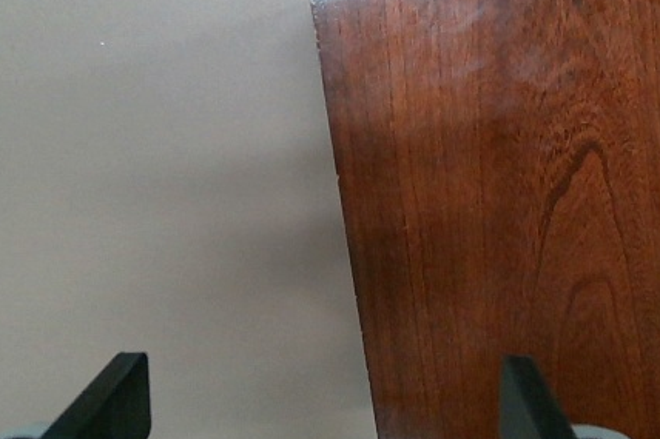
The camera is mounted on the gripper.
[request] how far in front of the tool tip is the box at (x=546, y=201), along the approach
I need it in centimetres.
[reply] 20.9cm
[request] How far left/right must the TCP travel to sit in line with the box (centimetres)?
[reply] right 12.4cm
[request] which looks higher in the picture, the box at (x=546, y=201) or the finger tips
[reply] the box at (x=546, y=201)
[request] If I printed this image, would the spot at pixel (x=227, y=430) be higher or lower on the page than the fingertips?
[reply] lower
